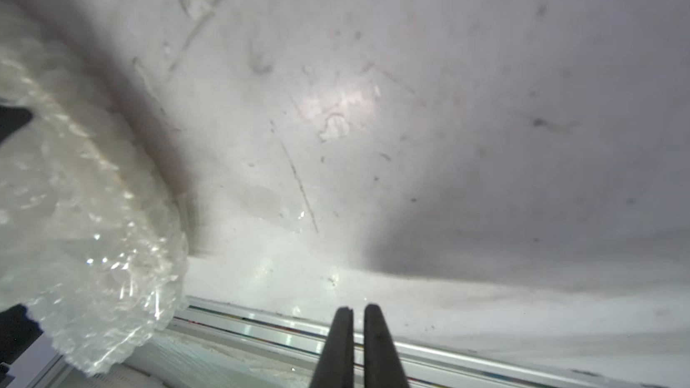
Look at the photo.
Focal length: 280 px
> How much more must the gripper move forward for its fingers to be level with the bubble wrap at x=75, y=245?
1.7 cm
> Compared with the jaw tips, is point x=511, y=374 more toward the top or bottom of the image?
bottom
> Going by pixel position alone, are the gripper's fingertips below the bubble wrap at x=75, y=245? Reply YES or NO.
YES
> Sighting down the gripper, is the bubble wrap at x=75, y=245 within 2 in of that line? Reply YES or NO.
NO
